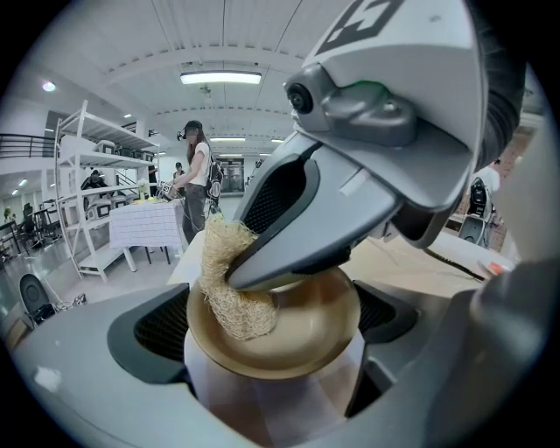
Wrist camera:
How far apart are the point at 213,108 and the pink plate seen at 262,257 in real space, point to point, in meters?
not in this picture
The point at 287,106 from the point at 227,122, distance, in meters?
1.94
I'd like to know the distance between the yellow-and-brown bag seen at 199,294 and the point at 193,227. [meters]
not in the image
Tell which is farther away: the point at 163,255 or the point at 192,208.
point at 163,255
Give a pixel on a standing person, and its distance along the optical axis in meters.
194,179, 1.07 meters
